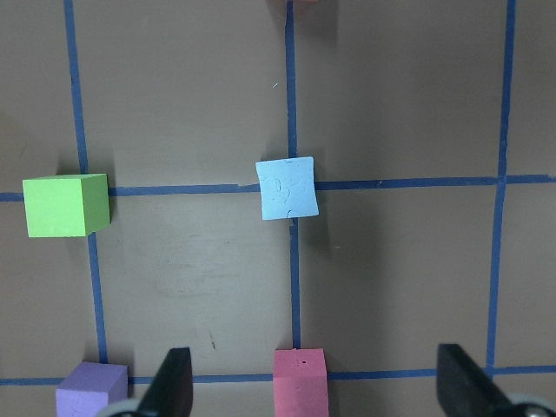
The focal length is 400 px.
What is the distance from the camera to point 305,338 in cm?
49.9

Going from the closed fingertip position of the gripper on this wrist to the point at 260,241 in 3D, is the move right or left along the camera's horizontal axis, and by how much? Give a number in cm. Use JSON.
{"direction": "left", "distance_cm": 3.6}

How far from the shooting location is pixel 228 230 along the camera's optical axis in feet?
1.571

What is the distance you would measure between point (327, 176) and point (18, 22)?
0.385 metres

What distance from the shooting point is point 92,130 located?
461mm

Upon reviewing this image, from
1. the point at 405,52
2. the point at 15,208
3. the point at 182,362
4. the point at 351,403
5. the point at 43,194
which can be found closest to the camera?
the point at 182,362

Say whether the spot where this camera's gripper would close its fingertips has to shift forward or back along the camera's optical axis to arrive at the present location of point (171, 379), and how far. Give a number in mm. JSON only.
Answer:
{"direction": "back", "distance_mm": 37}

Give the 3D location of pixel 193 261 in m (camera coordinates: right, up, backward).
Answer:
(-0.105, -0.062, -0.485)

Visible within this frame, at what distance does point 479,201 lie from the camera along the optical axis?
471 millimetres

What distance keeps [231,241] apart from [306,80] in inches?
8.08

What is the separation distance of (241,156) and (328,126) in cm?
10.6

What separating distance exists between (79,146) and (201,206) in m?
0.156

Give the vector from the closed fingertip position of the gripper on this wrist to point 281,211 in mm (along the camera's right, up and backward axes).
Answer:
(-12, 56, -256)

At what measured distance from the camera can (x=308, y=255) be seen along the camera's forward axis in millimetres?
483

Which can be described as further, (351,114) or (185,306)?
(185,306)

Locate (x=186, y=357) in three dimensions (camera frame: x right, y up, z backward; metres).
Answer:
(-0.033, -0.051, -0.140)

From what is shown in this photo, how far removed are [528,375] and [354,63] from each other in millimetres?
440

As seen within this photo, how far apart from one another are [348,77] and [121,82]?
25.6 centimetres

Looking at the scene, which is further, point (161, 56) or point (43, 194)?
point (161, 56)

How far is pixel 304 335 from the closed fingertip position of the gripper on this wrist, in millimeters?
353

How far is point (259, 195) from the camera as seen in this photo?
47.2 centimetres

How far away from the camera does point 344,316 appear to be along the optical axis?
1.622 ft

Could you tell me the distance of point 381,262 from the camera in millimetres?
483

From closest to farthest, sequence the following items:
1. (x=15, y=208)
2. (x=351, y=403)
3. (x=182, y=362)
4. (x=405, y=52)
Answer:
1. (x=182, y=362)
2. (x=405, y=52)
3. (x=15, y=208)
4. (x=351, y=403)

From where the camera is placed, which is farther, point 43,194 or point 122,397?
point 122,397

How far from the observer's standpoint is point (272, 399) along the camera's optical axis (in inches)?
20.13

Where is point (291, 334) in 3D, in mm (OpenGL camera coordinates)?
(14, -154, -498)
